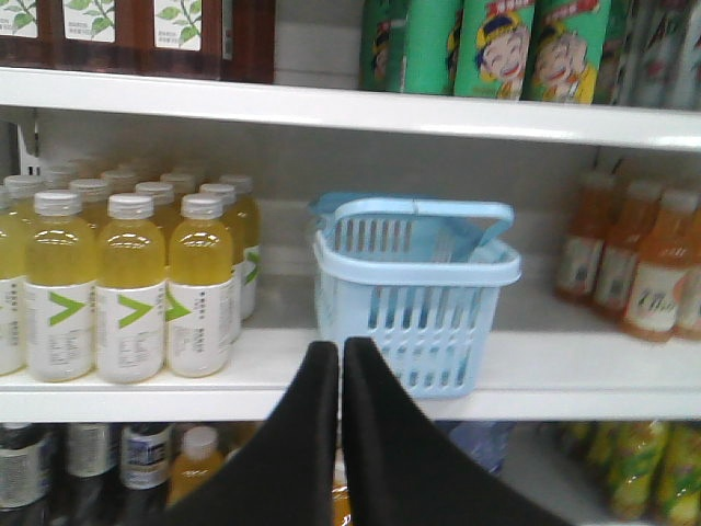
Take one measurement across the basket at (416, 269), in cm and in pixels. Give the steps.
True size ≈ 20.4 cm
Edges: (416, 199), (416, 397)
Size in the image = 397 − 199 = 198 px
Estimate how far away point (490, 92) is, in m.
0.52
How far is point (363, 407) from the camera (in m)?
0.09
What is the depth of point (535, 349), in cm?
69.7
